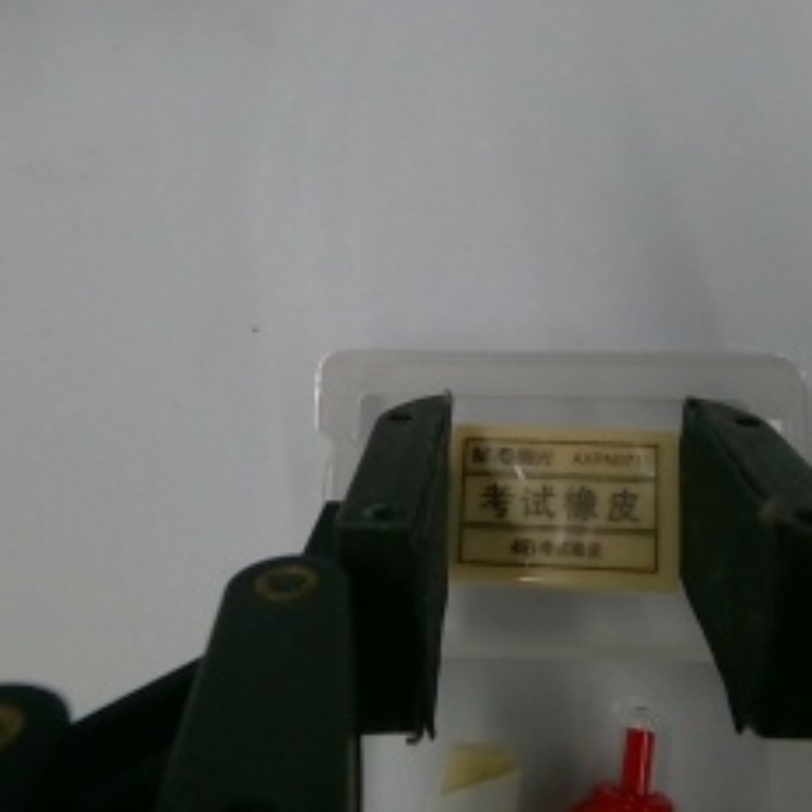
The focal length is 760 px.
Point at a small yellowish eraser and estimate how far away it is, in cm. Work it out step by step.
Position in the image: (565, 495)
Opposite edges: (561, 587), (567, 433)
Size in the image = √((567 - 561)² + (587 - 433)²) = 154 px
True size ≈ 1.9 cm
Depth = focal length × true size / size in the image = 760 × 1.9 / 154 = 9.4 cm
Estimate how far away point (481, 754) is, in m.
0.116
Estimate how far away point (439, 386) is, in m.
0.134
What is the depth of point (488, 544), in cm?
9.5
